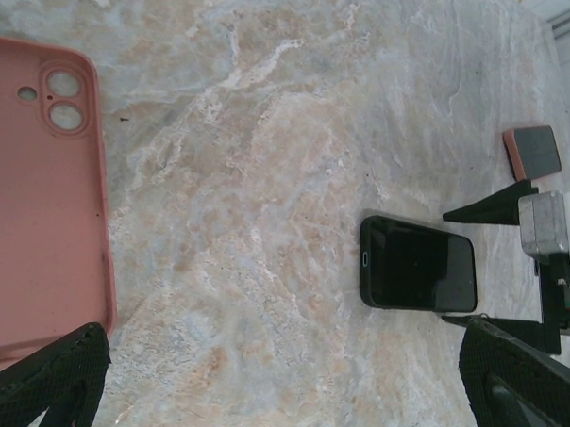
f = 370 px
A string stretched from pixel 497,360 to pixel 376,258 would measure 21.5 centimetres.
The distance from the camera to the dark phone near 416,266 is 32.0 centimetres.
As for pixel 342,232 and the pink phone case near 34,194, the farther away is pixel 342,232.
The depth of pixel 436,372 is 32.6 centimetres.
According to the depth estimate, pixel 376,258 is 29.3 centimetres from the camera.
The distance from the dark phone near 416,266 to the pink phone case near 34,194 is 28.1 centimetres.
